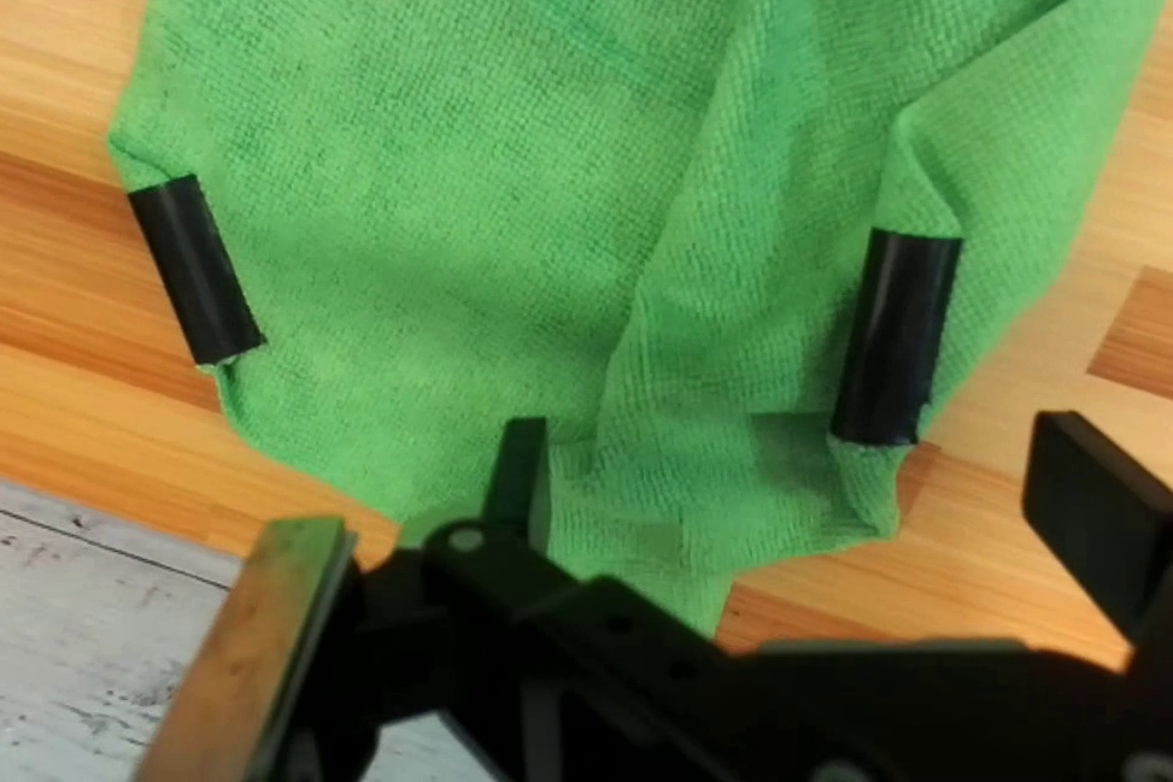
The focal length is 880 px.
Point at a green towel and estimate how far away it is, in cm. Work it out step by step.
Position in the image: (450, 178)
Edge pixels: (162, 274), (1056, 274)
Apparent size = 1056 - 162 = 894 px
True size ~ 21.7 cm
Depth = focal length * true size / apparent size = 880 * 21.7 / 894 = 21.4 cm
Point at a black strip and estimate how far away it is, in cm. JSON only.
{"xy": [898, 335], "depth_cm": 19.2}
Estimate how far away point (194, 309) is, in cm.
23.2
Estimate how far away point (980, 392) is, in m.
0.219
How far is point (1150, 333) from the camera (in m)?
0.207
